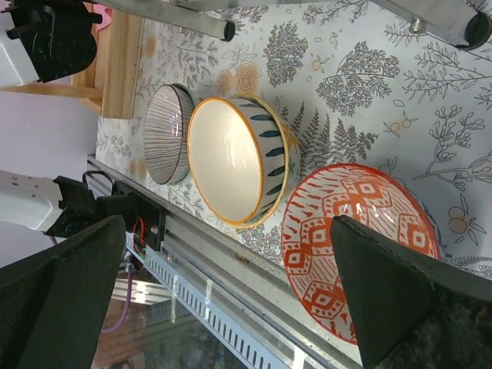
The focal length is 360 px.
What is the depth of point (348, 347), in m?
0.109
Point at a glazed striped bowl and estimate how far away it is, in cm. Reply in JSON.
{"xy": [238, 148], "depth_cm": 35.3}
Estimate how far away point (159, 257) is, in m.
0.574
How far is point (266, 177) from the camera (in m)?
0.278
